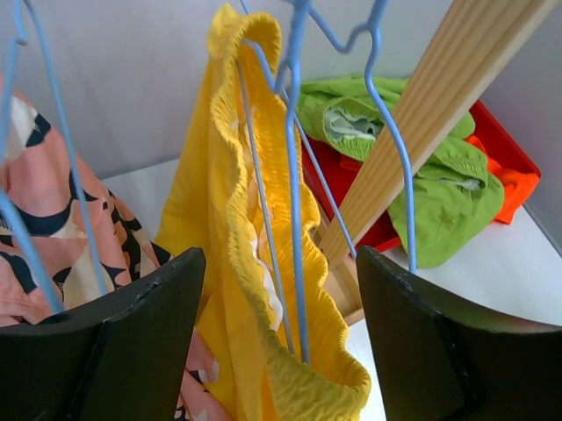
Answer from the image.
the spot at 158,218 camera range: 63cm.
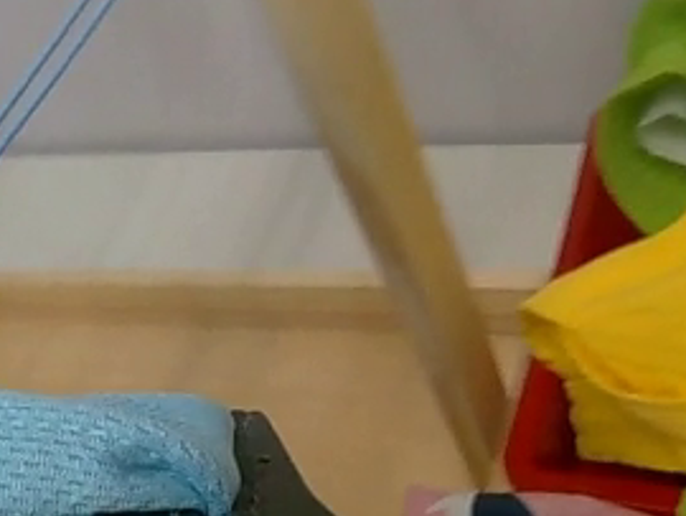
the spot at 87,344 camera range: 79cm.
